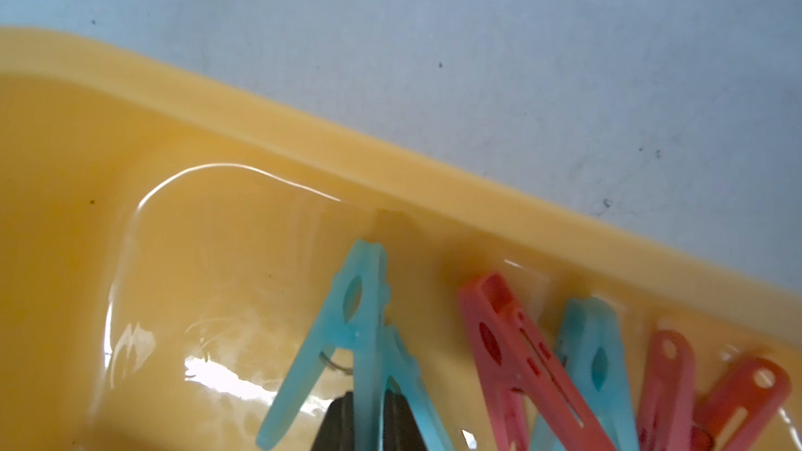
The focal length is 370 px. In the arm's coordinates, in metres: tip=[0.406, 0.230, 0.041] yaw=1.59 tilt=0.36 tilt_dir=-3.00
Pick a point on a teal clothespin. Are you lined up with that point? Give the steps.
Teal clothespin: at (356, 311)
Spot straight below the gripper: (373, 417)
Error right in the image ~ -0.006 m
Error up in the image ~ 0.022 m
Image right, in the arm's axes = (cos(yaw), sin(yaw)) = (cos(1.59), sin(1.59)) = (-0.019, 1.000)
Image up, in the arm's axes = (-sin(yaw), cos(yaw)) = (-1.000, -0.019)
Move = error right * image right + error up * image up = -0.006 * (-0.019, 1.000) + 0.022 * (-1.000, -0.019) = (-0.022, -0.006) m
Target = tip + move = (0.406, 0.230) + (-0.022, -0.006) = (0.384, 0.224) m
Distance to move = sqrt((-0.022)**2 + (-0.006)**2) = 0.023 m
Lined up (within 0.02 m)? 0.023 >= 0.02, so no
